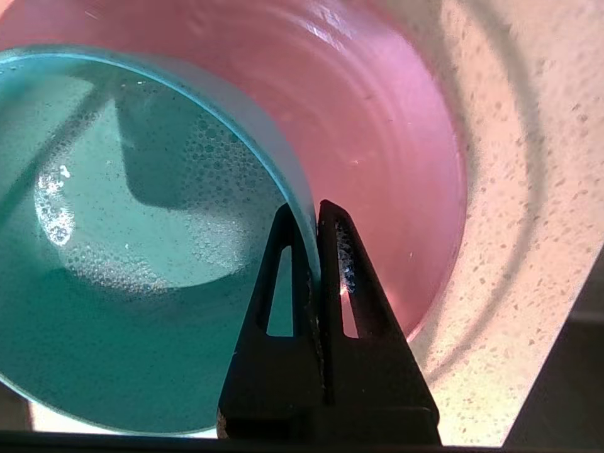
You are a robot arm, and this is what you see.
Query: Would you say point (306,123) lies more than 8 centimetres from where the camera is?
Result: yes
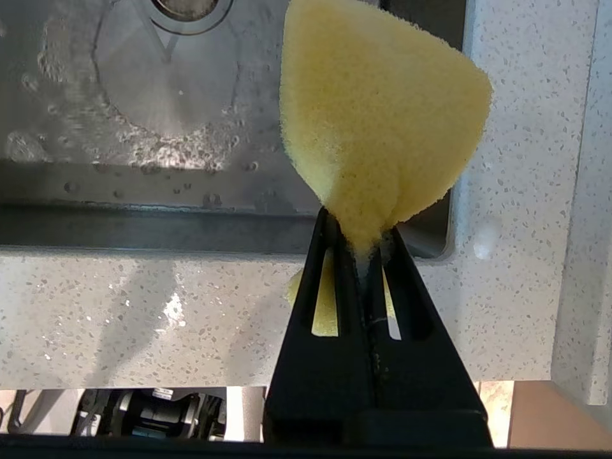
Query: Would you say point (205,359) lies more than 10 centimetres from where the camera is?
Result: yes
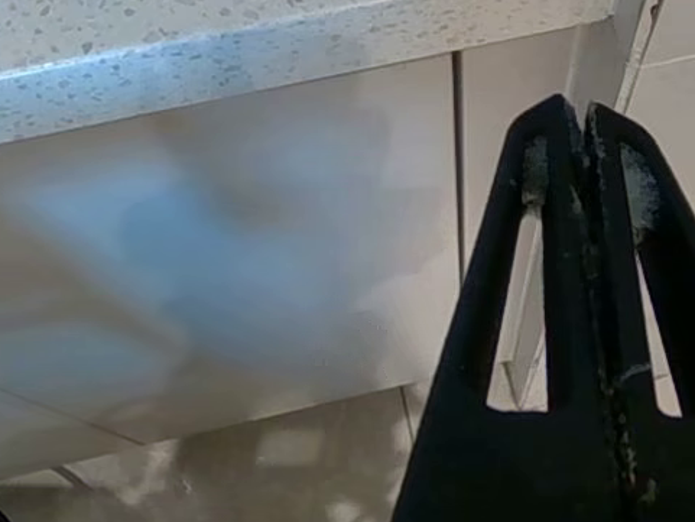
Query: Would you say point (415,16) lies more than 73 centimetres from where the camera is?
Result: no
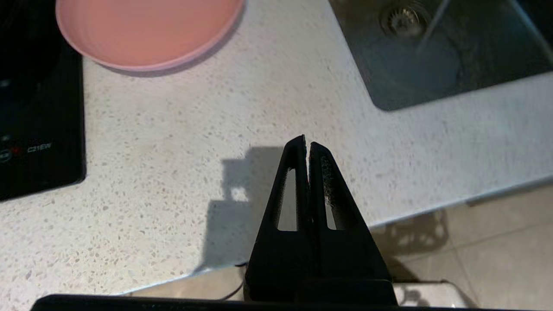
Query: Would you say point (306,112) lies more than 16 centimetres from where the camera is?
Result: yes
